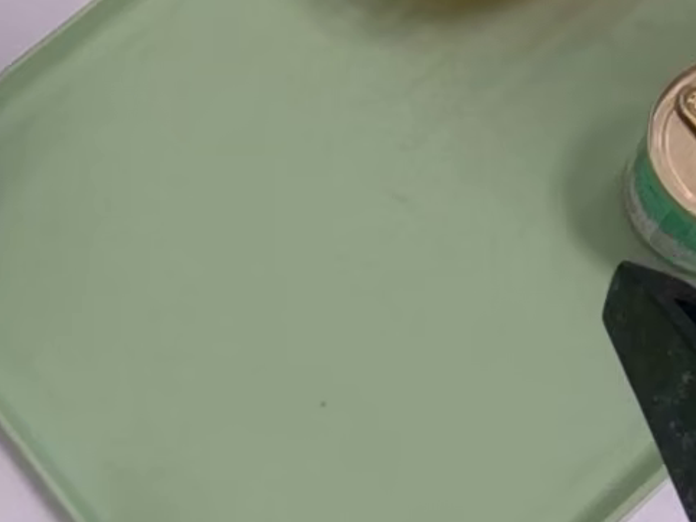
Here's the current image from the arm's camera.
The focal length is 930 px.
Distance of the spot at pixel (77, 94) relative to the spot at pixel (395, 180), in centimeters?
Around 13.1 centimeters, point to point.
Range to the spot at pixel (77, 94), in centimeters?
Looks like 36.3 centimeters.
What depth would a depth sensor at the camera report for the spot at pixel (538, 240), in centimeters?
33.6 centimeters or so.
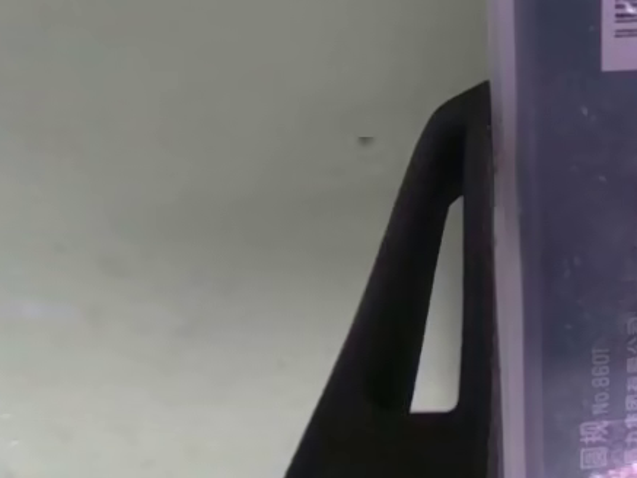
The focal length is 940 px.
Distance of the spot at pixel (261, 435) relative to the spot at pixel (400, 353), in centimeters?
Around 7.4 centimeters, point to point.
Range to the spot at pixel (276, 128), in centimeters?
Looks like 14.6 centimeters.
What depth would a depth sensor at the camera report for the spot at pixel (66, 34), in centimeters?
14.8 centimeters or so.
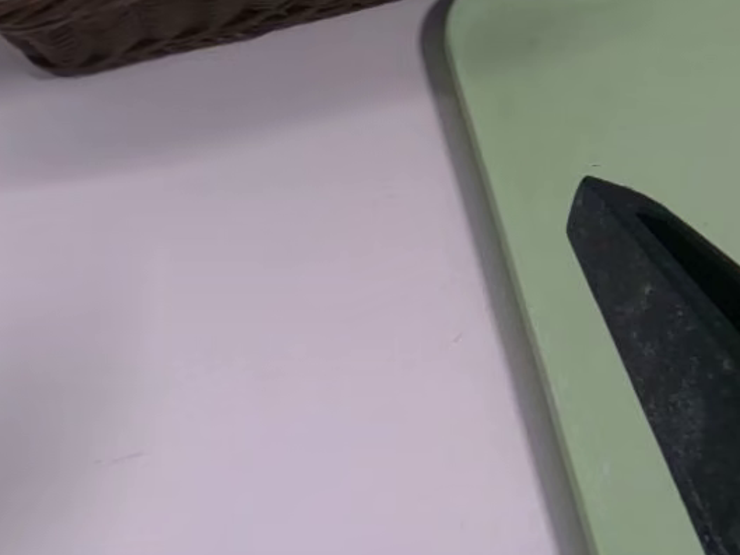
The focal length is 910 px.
Distance of the spot at pixel (107, 495) relative to the spot at pixel (522, 383), in centimeters?
Around 15.3 centimeters, point to point.
Range to the spot at pixel (94, 407), in centimeters?
Looks like 32.1 centimeters.
What depth would a depth sensor at the camera report for the spot at pixel (107, 495), in centimeters?
31.1 centimeters or so.
